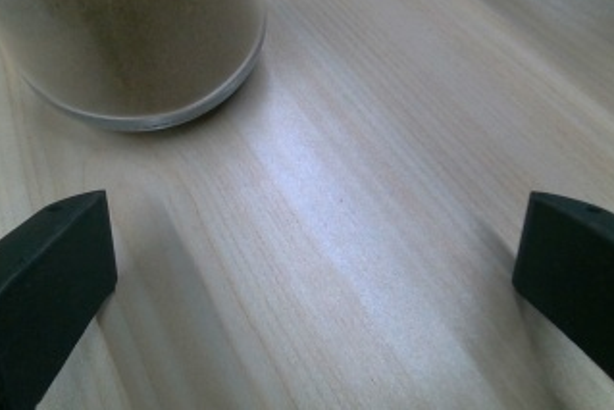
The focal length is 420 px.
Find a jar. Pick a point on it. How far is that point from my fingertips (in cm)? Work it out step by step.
Where the fingertips would meet: at (307, 203), depth ~ 11.2 cm
Jar: at (129, 24), depth ~ 11.1 cm
Forward = object depth - fingertip depth = 11.1 - 11.2 = -0.1 cm
Right of the fingertips ~ -4.7 cm
Down from the fingertips ~ -4.8 cm
Straight-line distance = sqrt(forward**2 + right**2 + down**2) = sqrt((-0.1)**2 + (-4.7)**2 + (-4.8)**2) = 6.7 cm
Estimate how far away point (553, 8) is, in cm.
17.7
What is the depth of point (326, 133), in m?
0.149
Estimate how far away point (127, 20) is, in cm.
11.0
